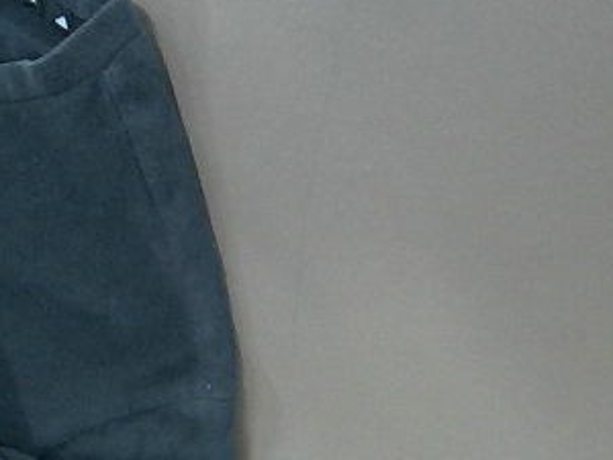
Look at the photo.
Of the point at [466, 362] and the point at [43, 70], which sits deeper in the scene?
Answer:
point at [43, 70]
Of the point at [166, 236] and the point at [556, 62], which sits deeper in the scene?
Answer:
point at [166, 236]
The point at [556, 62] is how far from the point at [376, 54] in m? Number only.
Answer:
0.055
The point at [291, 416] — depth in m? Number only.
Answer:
0.325
